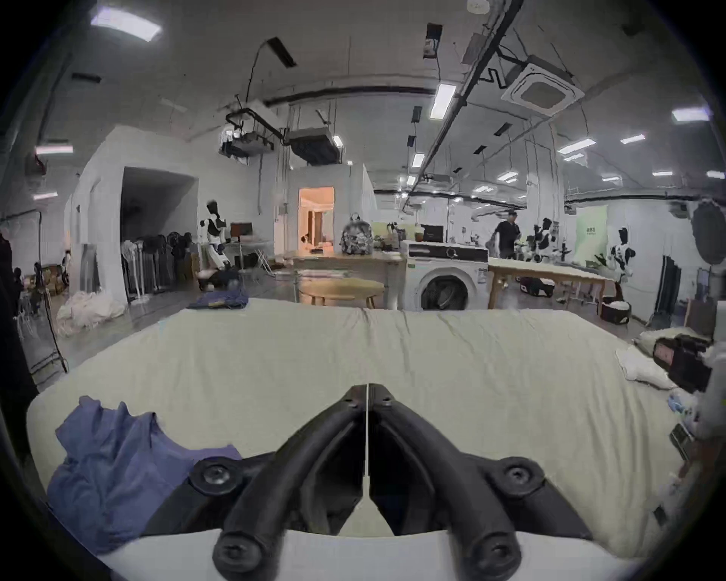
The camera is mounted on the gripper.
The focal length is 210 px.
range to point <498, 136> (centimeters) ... 568.6
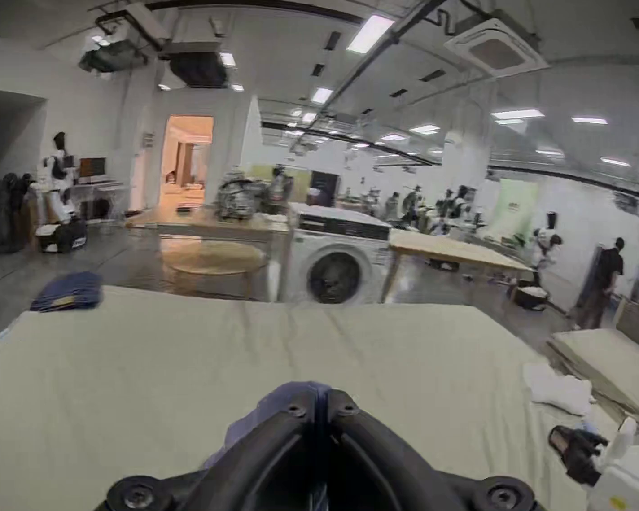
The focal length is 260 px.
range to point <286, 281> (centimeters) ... 147.2
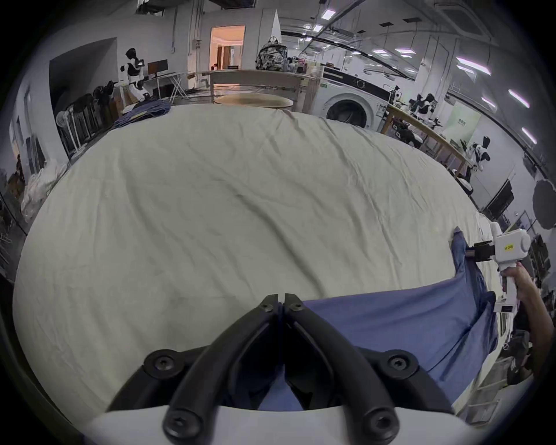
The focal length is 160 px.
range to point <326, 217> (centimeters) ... 25.2
